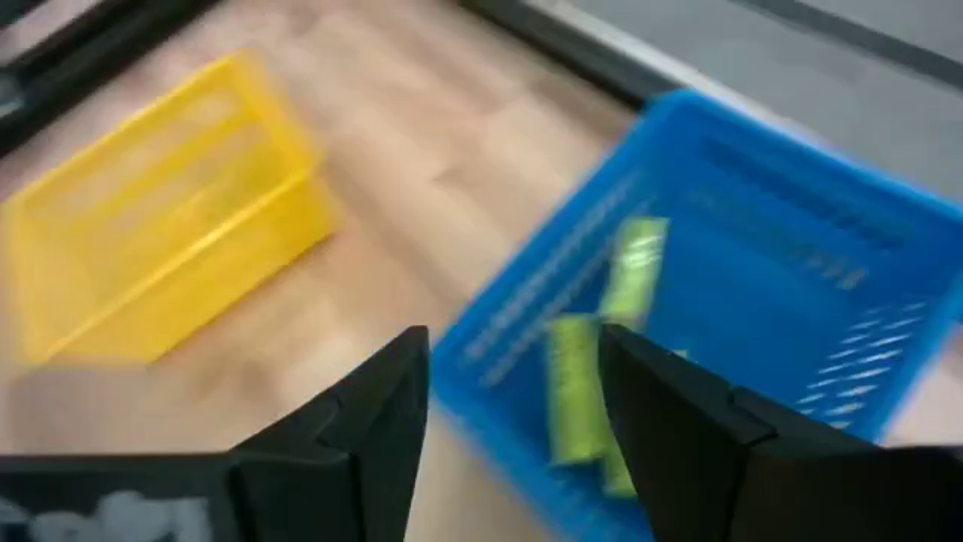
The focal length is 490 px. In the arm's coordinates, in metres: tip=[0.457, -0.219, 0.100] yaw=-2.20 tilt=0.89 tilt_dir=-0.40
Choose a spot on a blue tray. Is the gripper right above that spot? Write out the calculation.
Blue tray: at (810, 288)
Going straight down, the gripper lands at: (566, 421)
Gap right in the image ≈ 0.101 m
Gap up in the image ≈ 0.052 m
Image right, in the arm's axes = (cos(yaw), sin(yaw)) = (cos(-2.20), sin(-2.20)) = (-0.589, -0.808)
Image up, in the arm's axes = (-sin(yaw), cos(yaw)) = (0.808, -0.589)
Move = gap right × image right + gap up × image up = 0.101 × (-0.589, -0.808) + 0.052 × (0.808, -0.589) = (-0.017, -0.112) m
Goal = tip + move = (0.457, -0.219) + (-0.017, -0.112) = (0.440, -0.331) m
Length of the move = √((-0.017)² + (-0.112)²) = 0.113 m
Lined up (within 0.02 m)? 0.113 ≥ 0.02, so no
